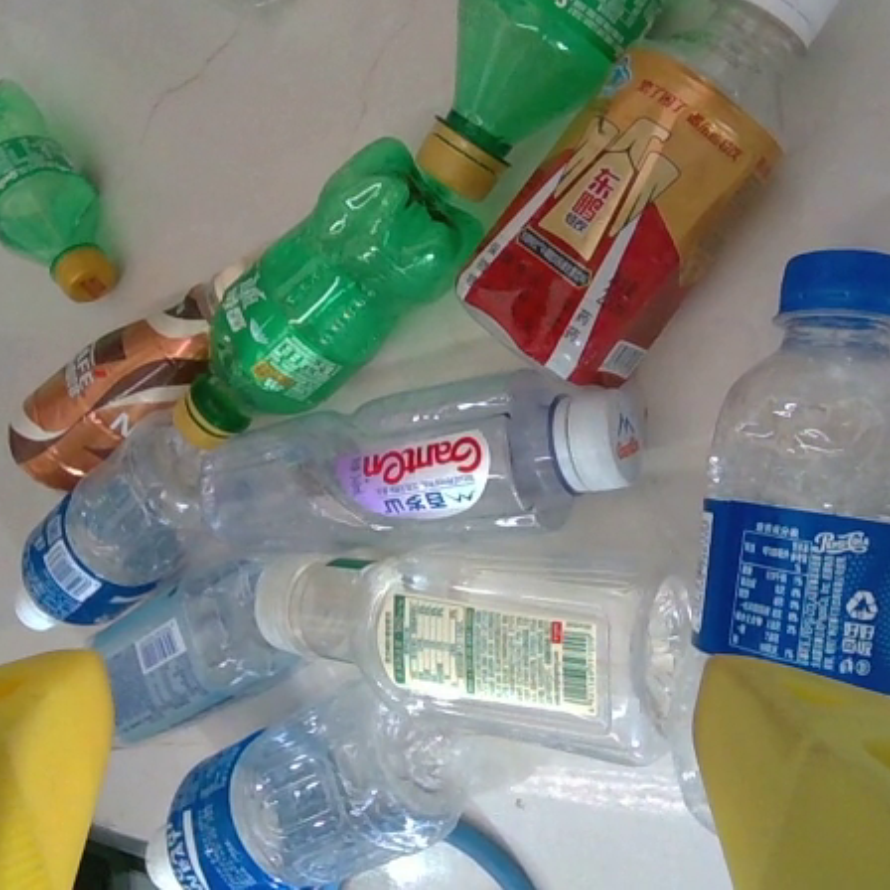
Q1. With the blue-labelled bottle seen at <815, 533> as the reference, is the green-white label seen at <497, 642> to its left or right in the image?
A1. Left.

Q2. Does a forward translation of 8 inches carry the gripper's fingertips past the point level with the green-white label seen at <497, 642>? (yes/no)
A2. Yes.

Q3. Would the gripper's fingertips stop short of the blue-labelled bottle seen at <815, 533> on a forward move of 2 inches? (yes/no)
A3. Yes.

